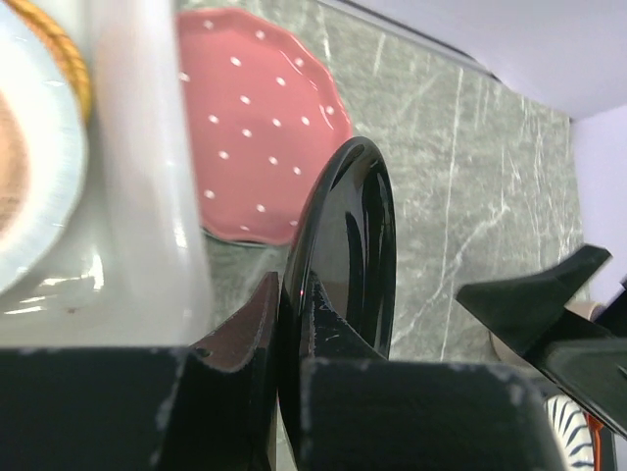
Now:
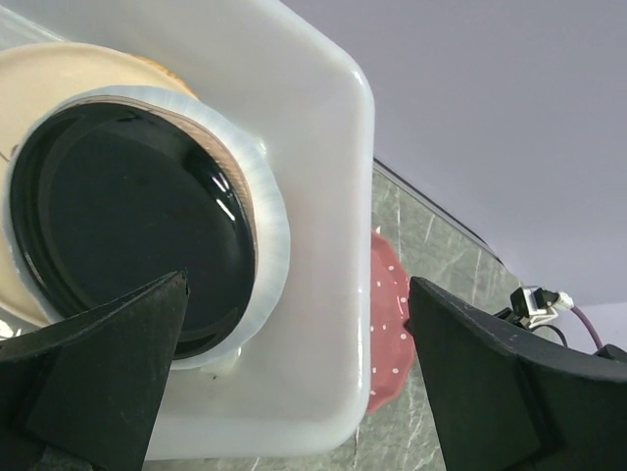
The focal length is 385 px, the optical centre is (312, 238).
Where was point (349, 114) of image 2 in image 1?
out of view
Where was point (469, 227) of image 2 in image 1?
[441, 40]
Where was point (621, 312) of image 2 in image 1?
out of view
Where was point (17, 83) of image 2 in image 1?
out of view
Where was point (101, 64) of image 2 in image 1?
out of view
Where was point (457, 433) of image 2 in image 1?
on the gripper
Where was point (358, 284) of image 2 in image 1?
[165, 163]
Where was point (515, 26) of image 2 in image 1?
out of view
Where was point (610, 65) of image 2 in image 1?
out of view
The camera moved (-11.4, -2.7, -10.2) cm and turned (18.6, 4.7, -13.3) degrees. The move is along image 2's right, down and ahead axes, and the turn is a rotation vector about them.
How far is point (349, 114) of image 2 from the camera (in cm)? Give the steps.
In image 1: out of view, so can't triangulate
Depth by eye ≈ 33.8 cm
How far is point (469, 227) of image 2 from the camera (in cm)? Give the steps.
In image 1: (441, 40)
Lens distortion: small
Without the rotation = (441, 40) rotated by (-18.6, -4.7, 13.3) degrees = (421, 208)
Parallax in x = 421 − 469 = -48 px
Pixels from centre = 421 − 312 = 109 px
Depth = (focal length × move right − pixels from centre × move ahead) / parallax = (385 × (-11.4) − 109 × (-10.2)) / (-48) = (-4389 − (-1111.8)) / (-48) = -3277.2 / (-48) = 68.3 cm
